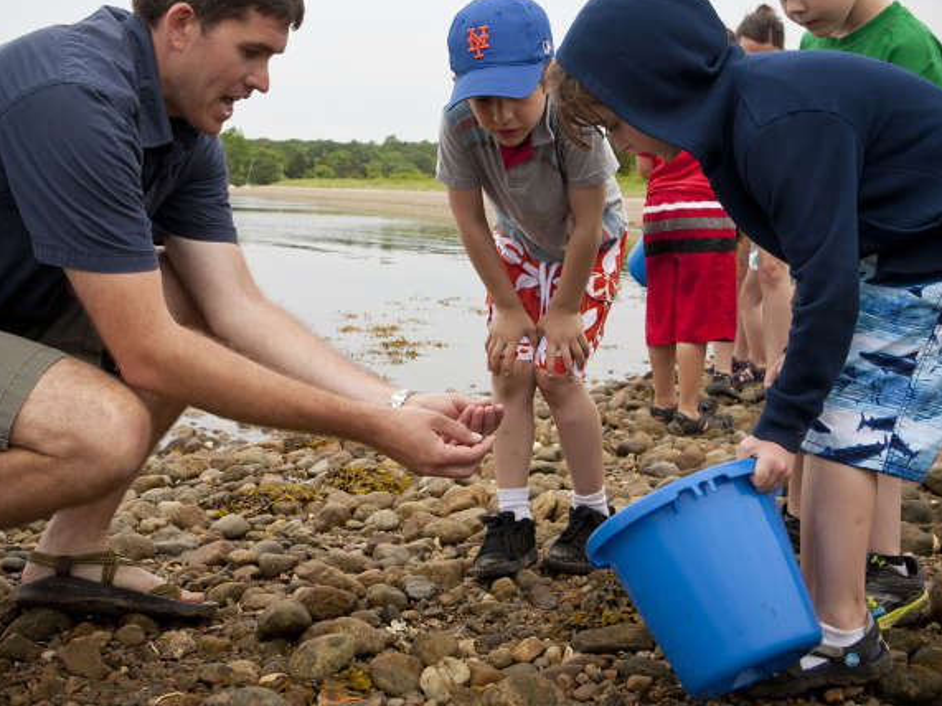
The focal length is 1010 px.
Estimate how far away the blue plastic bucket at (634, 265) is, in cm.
575.8
